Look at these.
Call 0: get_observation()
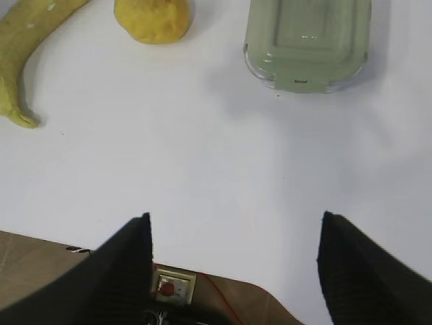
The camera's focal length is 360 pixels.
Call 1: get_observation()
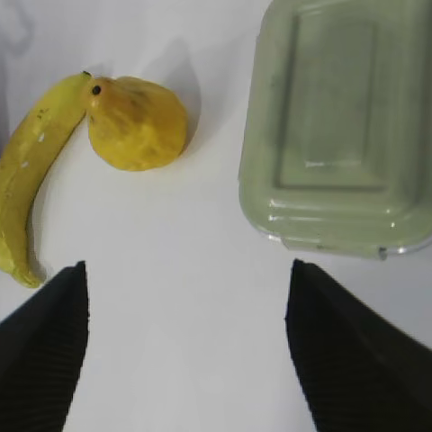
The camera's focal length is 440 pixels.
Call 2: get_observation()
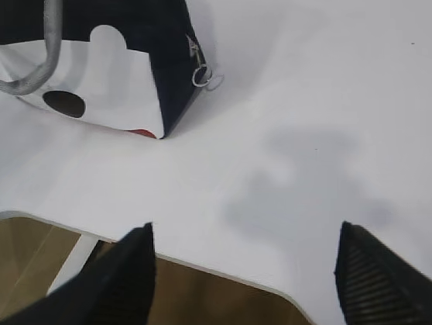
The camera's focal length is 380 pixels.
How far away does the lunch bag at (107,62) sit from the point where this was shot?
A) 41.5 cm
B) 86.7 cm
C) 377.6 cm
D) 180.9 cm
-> A) 41.5 cm
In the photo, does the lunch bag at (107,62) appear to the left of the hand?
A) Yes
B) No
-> A) Yes
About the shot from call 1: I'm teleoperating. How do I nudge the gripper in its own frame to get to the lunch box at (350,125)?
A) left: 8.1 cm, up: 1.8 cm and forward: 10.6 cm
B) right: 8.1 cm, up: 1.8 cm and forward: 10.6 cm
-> B) right: 8.1 cm, up: 1.8 cm and forward: 10.6 cm
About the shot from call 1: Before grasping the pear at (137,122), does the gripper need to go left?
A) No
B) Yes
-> B) Yes
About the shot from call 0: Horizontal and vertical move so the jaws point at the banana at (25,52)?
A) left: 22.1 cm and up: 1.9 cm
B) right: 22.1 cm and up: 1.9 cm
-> A) left: 22.1 cm and up: 1.9 cm
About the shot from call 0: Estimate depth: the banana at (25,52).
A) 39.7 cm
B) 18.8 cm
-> A) 39.7 cm
